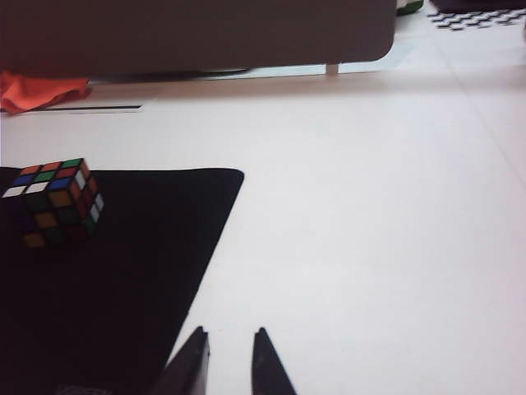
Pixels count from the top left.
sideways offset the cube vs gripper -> 0.180 meters left
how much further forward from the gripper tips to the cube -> 0.208 meters
